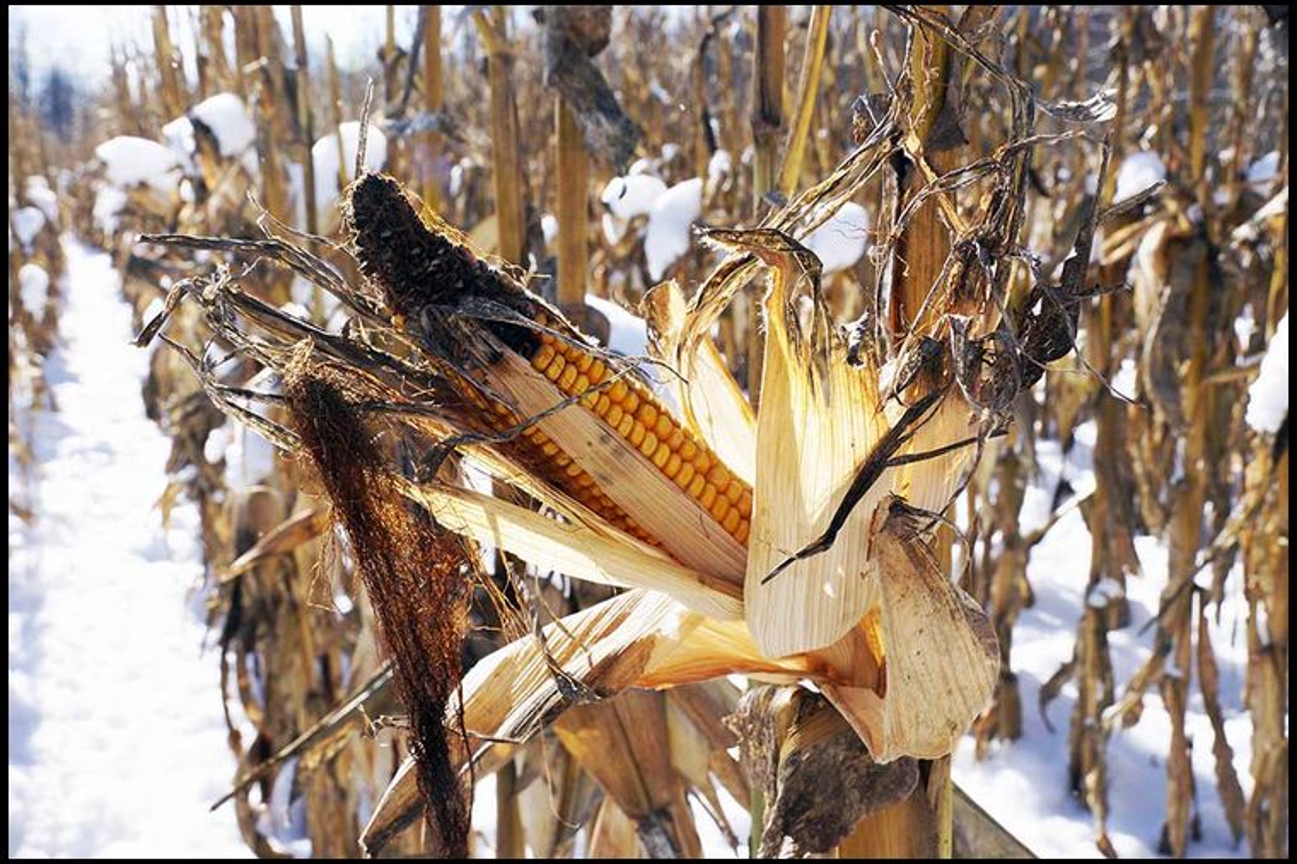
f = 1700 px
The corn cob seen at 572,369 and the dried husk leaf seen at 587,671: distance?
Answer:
around 11.6 cm
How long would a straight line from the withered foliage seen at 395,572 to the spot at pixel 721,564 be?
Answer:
around 11.8 cm
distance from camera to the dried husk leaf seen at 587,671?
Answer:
around 62.7 cm
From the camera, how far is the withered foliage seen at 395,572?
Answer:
around 58.0 cm
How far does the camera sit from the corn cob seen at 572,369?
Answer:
around 59.2 cm
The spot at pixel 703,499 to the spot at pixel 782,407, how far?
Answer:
around 4.8 cm
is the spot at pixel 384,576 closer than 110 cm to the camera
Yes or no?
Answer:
yes
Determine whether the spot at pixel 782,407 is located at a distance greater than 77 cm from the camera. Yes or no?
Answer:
no
